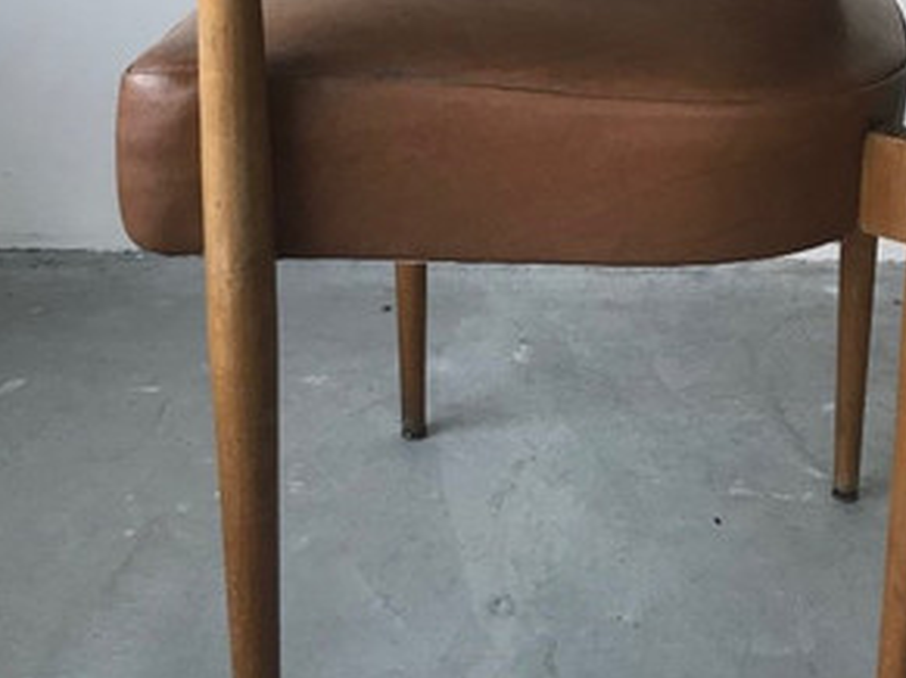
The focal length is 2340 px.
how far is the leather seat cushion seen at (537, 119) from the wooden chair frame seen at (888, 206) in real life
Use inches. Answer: 8.1
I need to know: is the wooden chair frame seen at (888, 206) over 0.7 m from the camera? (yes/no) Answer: Yes.
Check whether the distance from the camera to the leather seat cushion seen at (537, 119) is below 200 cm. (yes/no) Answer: Yes.
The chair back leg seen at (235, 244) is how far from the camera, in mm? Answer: 1242
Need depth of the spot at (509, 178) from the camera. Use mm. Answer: 1270
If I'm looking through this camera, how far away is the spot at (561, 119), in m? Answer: 1.260
